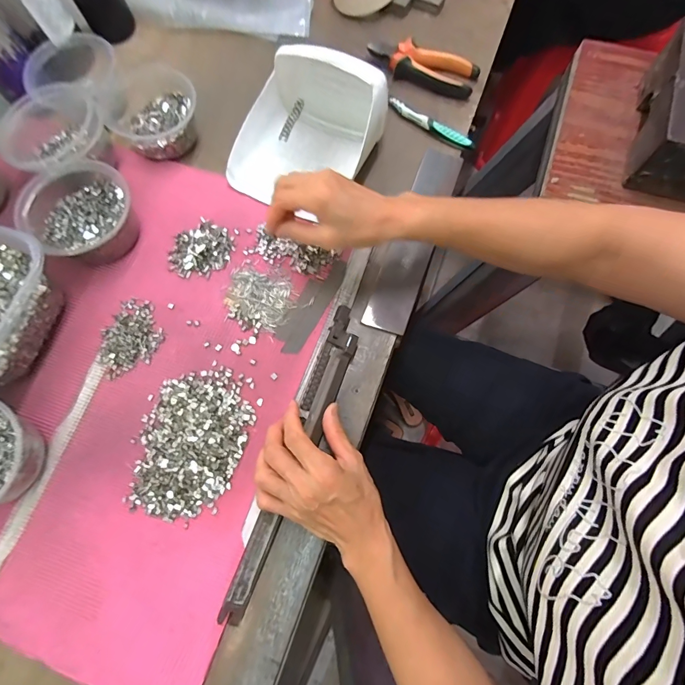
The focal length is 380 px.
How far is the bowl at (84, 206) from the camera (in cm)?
43.2
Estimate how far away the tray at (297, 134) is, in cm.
45.2
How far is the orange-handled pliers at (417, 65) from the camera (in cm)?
51.4
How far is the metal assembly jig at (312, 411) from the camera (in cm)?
37.6
